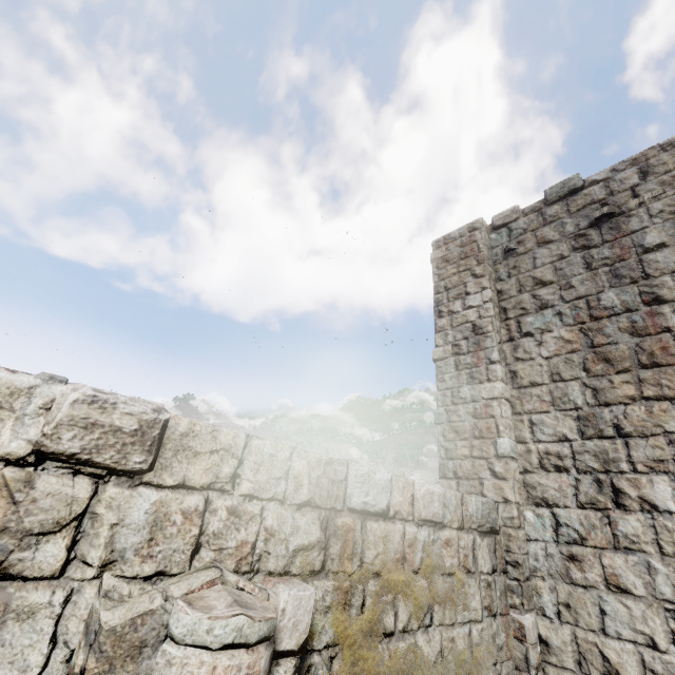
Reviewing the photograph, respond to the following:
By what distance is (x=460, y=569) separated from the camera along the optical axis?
4102 mm

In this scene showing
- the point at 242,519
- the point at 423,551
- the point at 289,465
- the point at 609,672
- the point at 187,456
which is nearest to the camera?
the point at 187,456

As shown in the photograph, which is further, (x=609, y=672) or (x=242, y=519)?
(x=609, y=672)

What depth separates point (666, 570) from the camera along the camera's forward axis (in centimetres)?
406

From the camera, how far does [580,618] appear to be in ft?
14.5

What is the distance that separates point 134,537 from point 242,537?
702 mm

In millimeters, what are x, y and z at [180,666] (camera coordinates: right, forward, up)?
(-766, 1650, -1607)

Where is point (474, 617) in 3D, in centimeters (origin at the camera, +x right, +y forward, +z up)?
(165, 408, -338)

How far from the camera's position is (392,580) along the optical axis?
326 centimetres

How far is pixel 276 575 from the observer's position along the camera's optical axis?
2.48 meters

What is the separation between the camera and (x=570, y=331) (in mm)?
5824

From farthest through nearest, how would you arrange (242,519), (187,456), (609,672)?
(609,672), (242,519), (187,456)

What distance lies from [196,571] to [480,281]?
6.91m

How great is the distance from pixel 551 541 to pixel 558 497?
0.63 metres

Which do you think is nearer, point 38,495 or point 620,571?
point 38,495

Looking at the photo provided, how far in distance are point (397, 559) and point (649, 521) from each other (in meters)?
3.51

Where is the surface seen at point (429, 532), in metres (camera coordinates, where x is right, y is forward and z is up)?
(1.06, 3.89, -2.24)

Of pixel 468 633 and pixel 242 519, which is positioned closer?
pixel 242 519

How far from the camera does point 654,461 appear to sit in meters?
4.48

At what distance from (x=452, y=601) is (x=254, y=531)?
2.86 metres

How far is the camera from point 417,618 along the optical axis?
3.37m

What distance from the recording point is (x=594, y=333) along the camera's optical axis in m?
5.55

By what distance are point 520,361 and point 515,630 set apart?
4.03 meters
